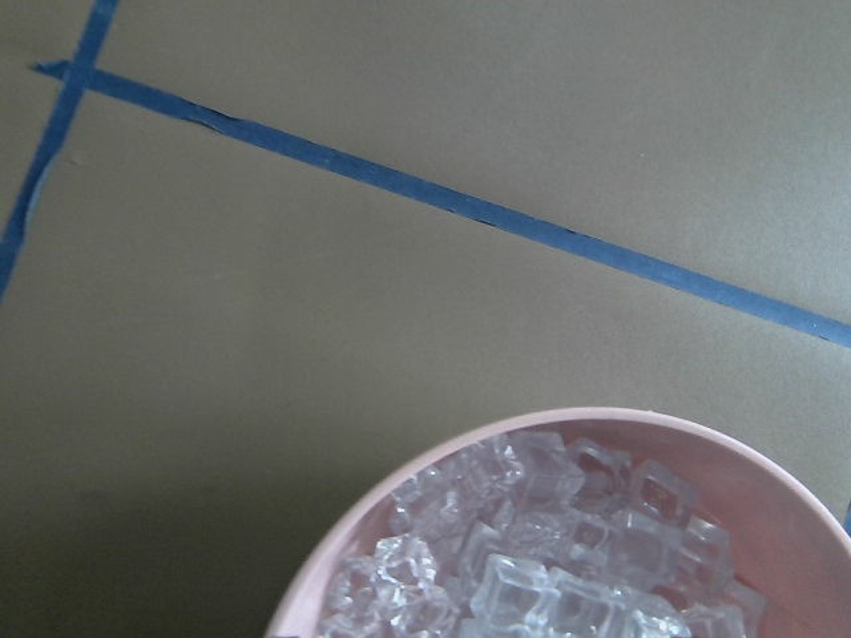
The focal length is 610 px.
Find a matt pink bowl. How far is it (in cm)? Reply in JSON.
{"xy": [790, 545], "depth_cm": 21.2}
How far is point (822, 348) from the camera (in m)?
0.29
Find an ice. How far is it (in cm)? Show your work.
Location: (666, 497)
Edge pixels: (632, 476), (691, 511)
Apparent span = √((691 - 632)² + (511 - 476)²) = 69 px
True span ≈ 2.6 cm
Depth = focal length · true span / apparent span = 610 · 2.6 / 69 = 23.0 cm
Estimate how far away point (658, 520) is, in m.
0.23
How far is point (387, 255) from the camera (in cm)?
27.8
